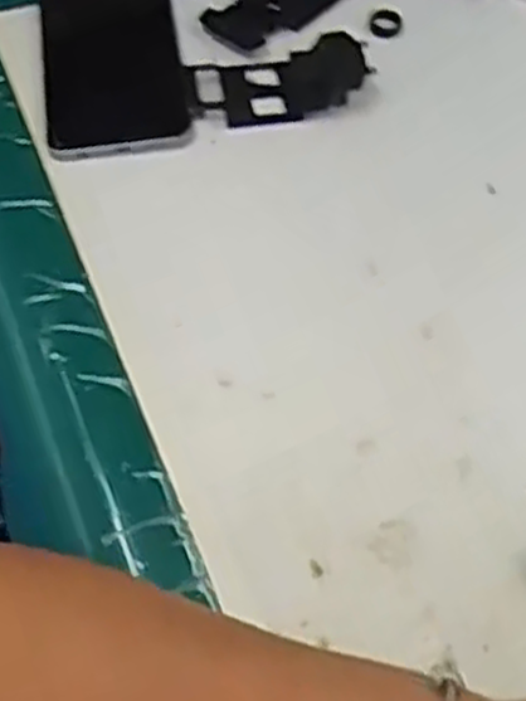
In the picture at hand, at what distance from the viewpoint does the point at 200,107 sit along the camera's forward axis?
0.49 meters

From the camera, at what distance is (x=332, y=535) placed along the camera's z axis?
387 millimetres

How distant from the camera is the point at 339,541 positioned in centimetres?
38.6

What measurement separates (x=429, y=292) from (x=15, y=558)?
22.3 centimetres

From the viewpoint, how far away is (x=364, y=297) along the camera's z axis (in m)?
0.45

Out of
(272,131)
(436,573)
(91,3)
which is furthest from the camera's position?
(91,3)

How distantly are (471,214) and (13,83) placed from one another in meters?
0.25

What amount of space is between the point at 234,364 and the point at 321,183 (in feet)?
0.37

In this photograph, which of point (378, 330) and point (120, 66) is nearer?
point (378, 330)

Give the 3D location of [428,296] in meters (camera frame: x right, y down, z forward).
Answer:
(0.079, -0.026, 0.455)

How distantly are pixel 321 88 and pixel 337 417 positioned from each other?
0.620 ft

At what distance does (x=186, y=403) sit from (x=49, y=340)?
7.0 cm

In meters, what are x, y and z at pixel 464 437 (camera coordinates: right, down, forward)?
(0.087, 0.037, 0.415)

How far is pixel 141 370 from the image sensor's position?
419 millimetres

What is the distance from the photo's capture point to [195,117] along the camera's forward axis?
1.629 ft

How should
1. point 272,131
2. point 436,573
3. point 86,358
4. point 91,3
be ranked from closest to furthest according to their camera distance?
1. point 436,573
2. point 86,358
3. point 272,131
4. point 91,3

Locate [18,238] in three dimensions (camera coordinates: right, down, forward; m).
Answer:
(-0.117, -0.054, 0.466)

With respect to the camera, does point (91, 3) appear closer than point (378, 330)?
No

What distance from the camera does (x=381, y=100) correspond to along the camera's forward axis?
1.634ft

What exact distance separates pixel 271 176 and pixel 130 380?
0.430 feet

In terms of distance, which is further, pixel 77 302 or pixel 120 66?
pixel 120 66

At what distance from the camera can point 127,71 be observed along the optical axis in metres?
0.60

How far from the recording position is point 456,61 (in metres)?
0.51
